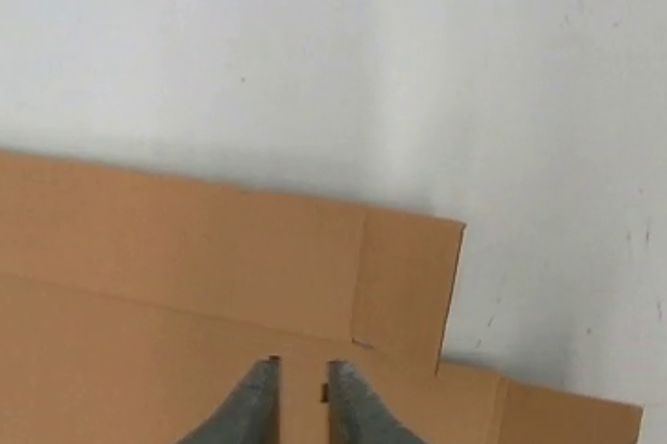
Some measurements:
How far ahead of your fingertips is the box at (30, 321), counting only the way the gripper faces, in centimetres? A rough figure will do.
13
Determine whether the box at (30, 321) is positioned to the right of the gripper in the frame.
no
